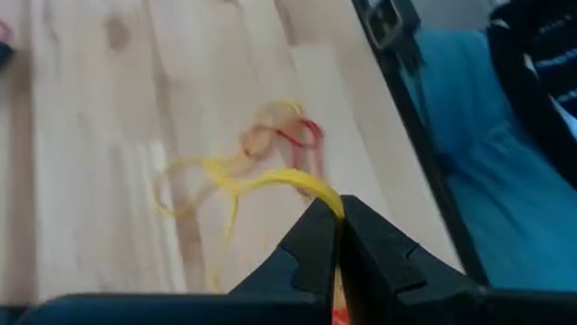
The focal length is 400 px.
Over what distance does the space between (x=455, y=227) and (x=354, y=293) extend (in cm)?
30.6

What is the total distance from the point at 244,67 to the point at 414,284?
0.329 metres

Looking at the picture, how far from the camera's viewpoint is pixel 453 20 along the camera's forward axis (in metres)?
1.775

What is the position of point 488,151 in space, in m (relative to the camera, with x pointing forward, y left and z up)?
(0.573, -0.297, 0.016)

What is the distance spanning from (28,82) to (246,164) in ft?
0.590

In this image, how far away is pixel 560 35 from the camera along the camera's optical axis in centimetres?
54.9

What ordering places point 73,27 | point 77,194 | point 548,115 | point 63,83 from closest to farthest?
point 77,194, point 63,83, point 73,27, point 548,115

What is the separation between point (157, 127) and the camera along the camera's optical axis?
32.0 centimetres

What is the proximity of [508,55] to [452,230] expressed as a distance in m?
0.383

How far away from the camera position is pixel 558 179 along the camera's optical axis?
0.559 m

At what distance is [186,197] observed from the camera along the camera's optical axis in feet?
0.998

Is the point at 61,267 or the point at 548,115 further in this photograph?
the point at 548,115

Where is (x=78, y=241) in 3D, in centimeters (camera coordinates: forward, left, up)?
(27.3, 14.2, -5.3)

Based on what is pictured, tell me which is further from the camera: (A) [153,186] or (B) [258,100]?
(B) [258,100]

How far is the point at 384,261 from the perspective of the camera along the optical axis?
2.70 inches

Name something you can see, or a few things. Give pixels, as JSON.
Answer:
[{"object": "yellow rubber band", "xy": [292, 177]}]

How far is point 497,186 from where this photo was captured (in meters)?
0.549

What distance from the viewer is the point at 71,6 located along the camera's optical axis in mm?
344
